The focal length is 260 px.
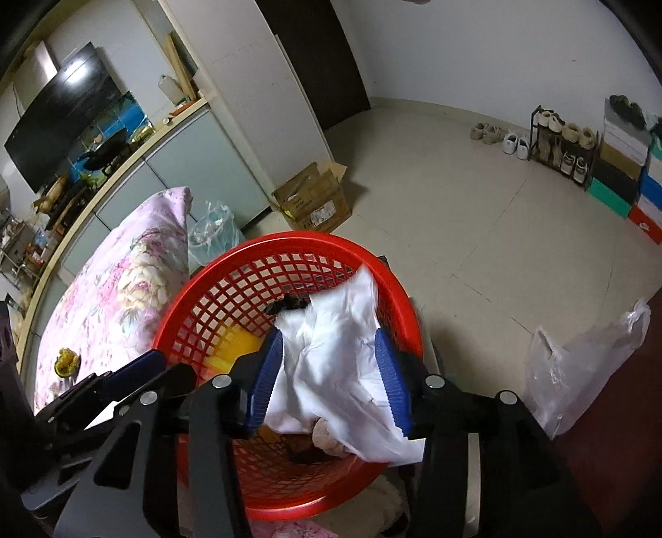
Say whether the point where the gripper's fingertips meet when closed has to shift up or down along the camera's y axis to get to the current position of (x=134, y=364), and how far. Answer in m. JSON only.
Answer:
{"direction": "down", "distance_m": 0.025}

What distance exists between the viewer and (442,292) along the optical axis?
0.819m

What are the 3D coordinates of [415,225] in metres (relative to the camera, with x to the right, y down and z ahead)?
(0.364, -0.197, 1.026)

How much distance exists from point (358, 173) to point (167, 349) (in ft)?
4.535

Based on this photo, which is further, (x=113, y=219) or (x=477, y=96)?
(x=477, y=96)

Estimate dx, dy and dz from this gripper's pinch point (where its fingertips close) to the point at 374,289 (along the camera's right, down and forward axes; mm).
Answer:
(26, -26, 22)

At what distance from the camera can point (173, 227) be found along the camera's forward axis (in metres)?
0.377

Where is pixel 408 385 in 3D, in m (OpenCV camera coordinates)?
(0.026, 0.037, 0.074)

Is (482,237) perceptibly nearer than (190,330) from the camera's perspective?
No

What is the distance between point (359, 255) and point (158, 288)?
23.1 centimetres

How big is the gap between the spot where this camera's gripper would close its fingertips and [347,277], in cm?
7.4

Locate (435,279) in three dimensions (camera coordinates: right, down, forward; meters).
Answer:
(0.378, 0.029, 0.856)

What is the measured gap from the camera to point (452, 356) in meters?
0.685

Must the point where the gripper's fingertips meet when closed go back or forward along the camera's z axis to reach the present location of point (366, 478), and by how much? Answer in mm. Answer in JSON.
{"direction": "back", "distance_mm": 34}

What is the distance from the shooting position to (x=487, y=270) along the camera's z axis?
0.796 m

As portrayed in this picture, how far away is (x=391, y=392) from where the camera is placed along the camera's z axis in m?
0.083

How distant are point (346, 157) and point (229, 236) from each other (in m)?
0.923

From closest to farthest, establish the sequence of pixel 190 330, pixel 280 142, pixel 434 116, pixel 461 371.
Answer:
pixel 190 330 < pixel 461 371 < pixel 280 142 < pixel 434 116

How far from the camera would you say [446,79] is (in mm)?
1242

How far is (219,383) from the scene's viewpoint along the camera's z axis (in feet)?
0.242

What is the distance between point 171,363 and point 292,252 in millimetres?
142

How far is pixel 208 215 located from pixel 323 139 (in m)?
0.667

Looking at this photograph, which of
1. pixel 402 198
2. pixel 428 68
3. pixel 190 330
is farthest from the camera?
pixel 428 68

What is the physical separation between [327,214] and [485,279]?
707 mm

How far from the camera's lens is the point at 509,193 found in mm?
937

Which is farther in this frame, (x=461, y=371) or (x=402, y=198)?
(x=402, y=198)

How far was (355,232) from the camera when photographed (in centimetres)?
111.4
